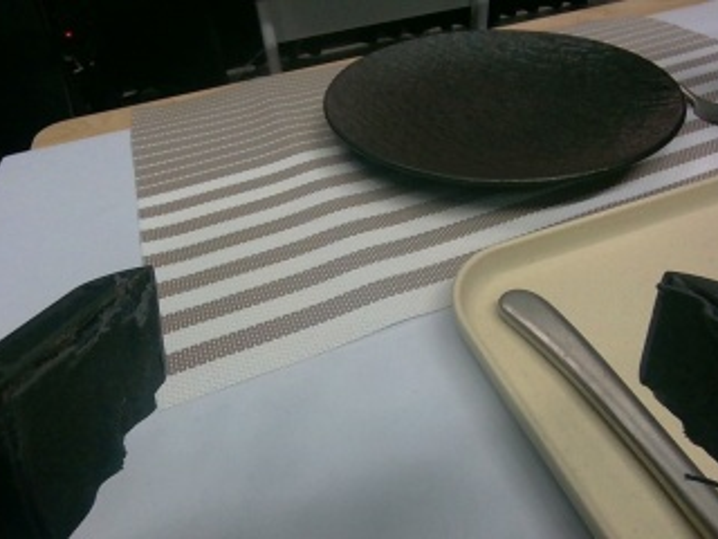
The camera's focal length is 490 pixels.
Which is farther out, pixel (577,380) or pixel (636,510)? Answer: It would be pixel (577,380).
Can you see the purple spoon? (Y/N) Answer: N
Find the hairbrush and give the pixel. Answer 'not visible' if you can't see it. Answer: not visible
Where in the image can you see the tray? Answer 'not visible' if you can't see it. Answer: (667,245)
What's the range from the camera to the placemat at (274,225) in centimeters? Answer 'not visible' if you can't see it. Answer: Close to 25.1 cm.
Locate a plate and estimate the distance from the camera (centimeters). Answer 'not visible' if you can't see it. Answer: (503,102), 31.5 cm
